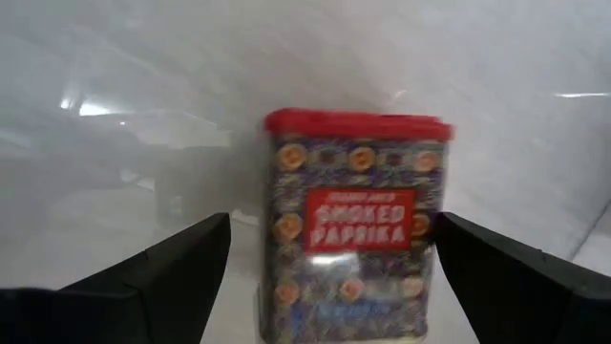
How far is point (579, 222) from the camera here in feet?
0.570

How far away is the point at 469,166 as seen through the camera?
0.515 ft

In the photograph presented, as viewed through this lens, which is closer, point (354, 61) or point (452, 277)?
point (452, 277)

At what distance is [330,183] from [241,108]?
0.208 feet

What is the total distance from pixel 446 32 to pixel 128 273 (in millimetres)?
156

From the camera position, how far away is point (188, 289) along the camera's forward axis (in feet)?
0.248

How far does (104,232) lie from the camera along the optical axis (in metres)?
0.136

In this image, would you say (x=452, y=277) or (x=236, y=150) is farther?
(x=236, y=150)

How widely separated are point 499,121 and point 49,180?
0.689 feet

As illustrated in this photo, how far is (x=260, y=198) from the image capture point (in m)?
0.144

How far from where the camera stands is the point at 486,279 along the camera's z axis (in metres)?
0.080

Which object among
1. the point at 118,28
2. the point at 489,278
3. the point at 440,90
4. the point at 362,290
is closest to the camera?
the point at 489,278

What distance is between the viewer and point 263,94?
13.6cm

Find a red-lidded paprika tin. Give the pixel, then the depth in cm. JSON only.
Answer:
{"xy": [355, 163], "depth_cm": 9.5}

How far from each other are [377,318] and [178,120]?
0.110 metres

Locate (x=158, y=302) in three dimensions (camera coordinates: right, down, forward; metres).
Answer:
(-0.031, 0.026, 0.063)

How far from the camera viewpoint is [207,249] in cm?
8.5

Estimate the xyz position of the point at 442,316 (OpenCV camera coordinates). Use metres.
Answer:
(0.075, 0.079, 0.170)
